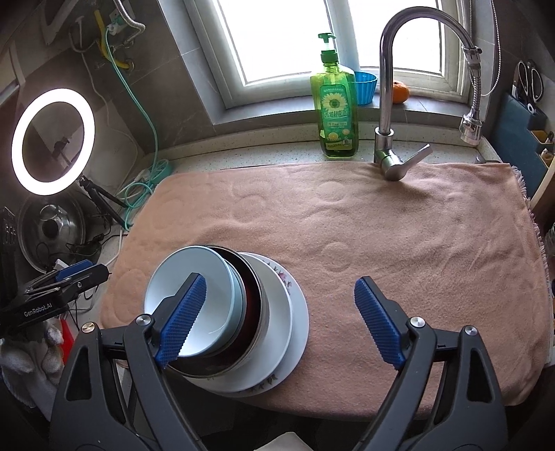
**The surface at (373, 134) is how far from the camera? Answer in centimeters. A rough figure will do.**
Roughly 48 cm

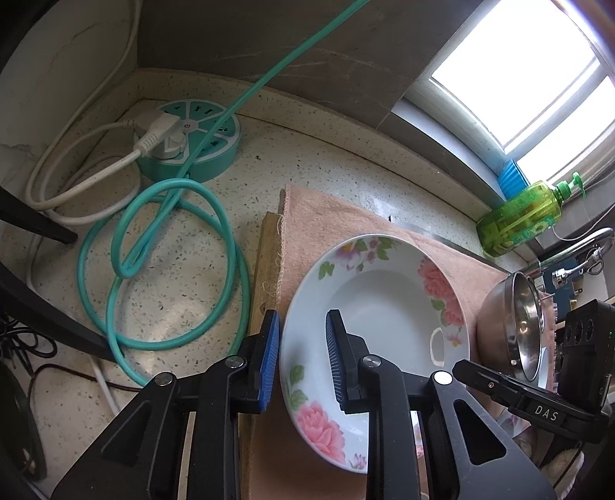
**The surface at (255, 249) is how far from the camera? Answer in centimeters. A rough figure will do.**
Roughly 20 cm

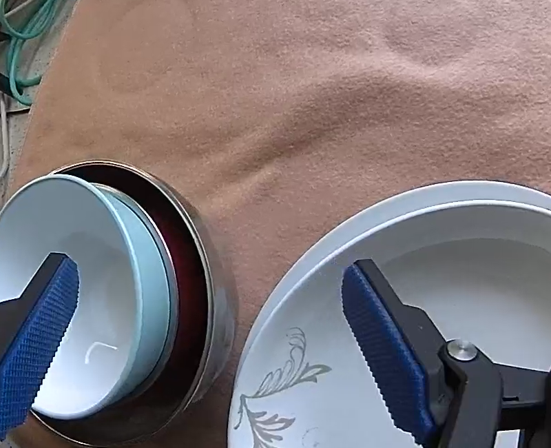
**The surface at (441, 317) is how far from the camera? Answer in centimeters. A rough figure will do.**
Roughly 17 cm

